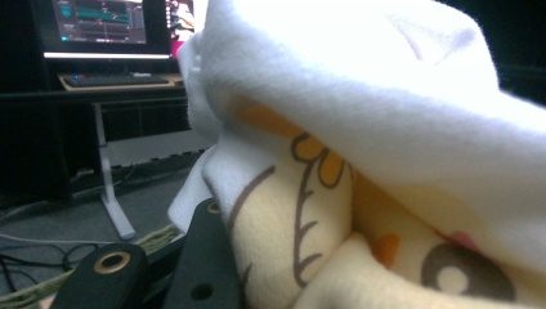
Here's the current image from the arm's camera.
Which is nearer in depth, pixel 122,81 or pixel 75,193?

Pixel 122,81.

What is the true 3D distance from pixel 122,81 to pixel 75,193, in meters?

0.86 meters.

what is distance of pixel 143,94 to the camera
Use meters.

1.25 meters.

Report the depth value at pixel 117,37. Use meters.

1.35 meters.

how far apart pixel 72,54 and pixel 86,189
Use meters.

0.87 meters.

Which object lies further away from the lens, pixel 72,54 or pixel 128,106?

Pixel 128,106.

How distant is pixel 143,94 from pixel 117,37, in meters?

0.36 meters.

